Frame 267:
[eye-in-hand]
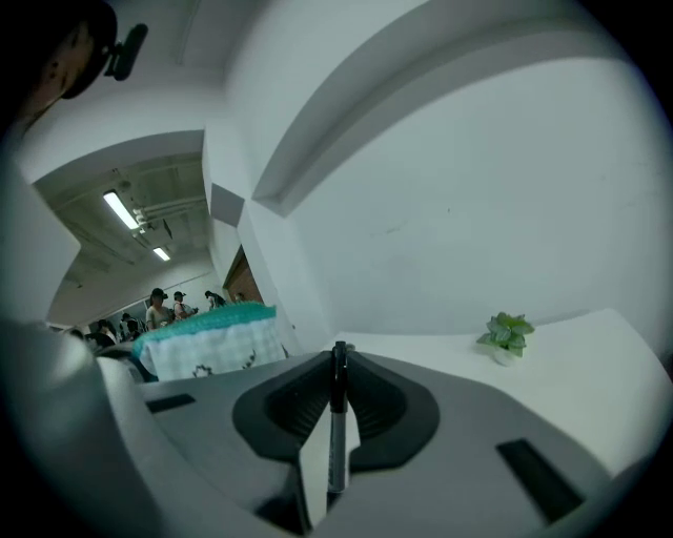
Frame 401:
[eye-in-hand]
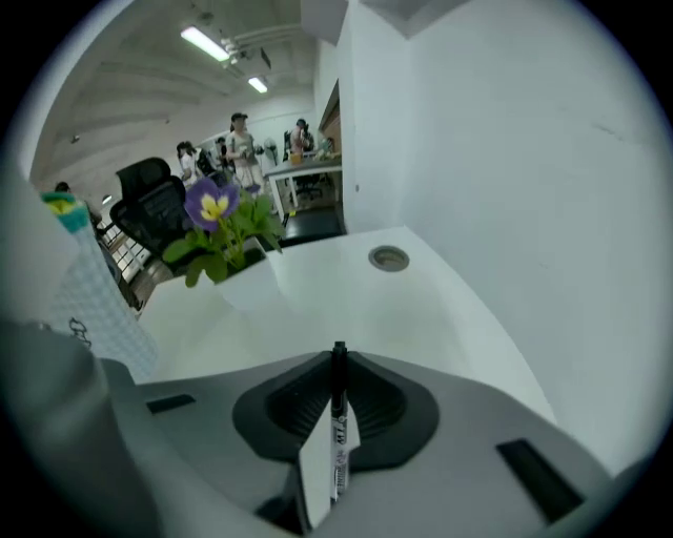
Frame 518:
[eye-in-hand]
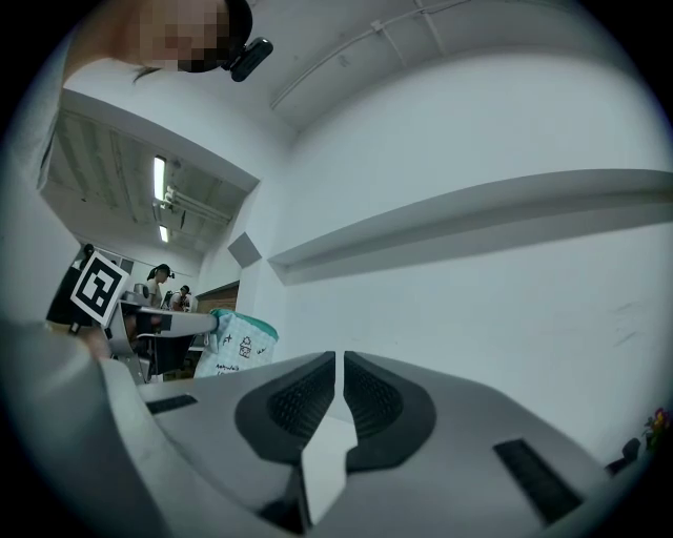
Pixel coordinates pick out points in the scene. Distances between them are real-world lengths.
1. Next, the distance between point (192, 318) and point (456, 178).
69.2 cm
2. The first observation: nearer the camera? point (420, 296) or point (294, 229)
Point (420, 296)
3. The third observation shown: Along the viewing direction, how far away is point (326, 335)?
73.6 cm
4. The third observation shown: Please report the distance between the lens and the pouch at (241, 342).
20.0 cm
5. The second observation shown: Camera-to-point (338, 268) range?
25.0 cm
